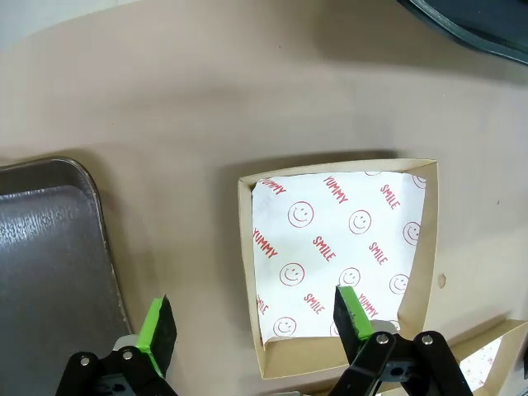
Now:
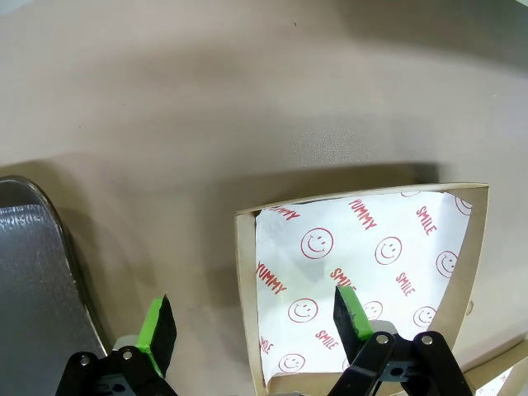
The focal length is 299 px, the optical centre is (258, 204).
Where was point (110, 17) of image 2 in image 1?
[139, 39]
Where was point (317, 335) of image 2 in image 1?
[305, 298]
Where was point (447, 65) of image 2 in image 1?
[401, 73]
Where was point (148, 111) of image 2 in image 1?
[170, 111]
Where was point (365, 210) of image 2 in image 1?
[338, 187]
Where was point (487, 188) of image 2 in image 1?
[435, 163]
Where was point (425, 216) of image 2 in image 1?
[388, 193]
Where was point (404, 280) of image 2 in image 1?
[377, 249]
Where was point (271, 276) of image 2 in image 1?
[265, 242]
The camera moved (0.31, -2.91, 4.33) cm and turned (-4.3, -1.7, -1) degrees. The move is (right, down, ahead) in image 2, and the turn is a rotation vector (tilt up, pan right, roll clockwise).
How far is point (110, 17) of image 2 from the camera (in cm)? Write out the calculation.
Same point in image 1: (139, 39)
Lens distortion: too large to triangulate
Depth by eye ≈ 12.1 cm
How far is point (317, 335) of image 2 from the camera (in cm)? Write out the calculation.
Same point in image 1: (305, 298)
Lens distortion: too large to triangulate
Depth by eye ≈ 17.8 cm
